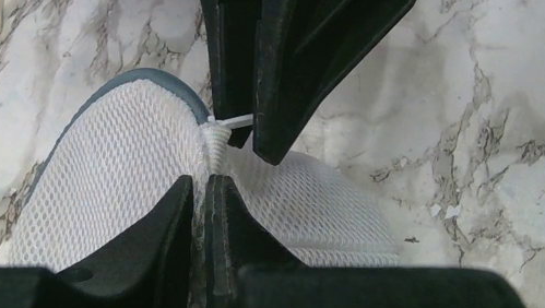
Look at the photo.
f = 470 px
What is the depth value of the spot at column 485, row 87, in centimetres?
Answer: Somewhere near 35.3 centimetres.
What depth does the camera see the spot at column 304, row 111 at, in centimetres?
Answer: It's roughly 16.1 centimetres from the lens.
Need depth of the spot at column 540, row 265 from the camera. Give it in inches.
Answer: That's 12.0 inches.
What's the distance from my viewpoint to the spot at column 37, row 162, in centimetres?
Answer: Roughly 37.4 centimetres.
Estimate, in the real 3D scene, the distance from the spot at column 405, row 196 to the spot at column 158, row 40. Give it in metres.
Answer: approx 0.241 metres
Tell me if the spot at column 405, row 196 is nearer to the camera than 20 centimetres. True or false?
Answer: False
